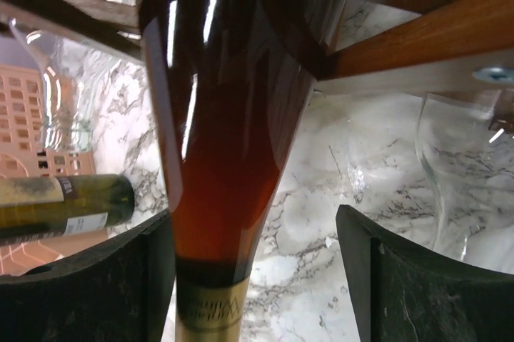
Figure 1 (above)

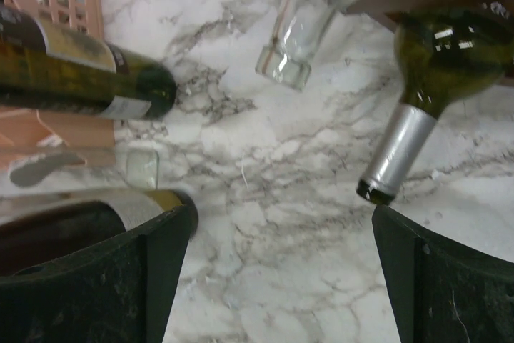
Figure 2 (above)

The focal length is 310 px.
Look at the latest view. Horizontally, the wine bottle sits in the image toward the right.
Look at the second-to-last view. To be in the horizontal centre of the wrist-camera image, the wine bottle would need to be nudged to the right.
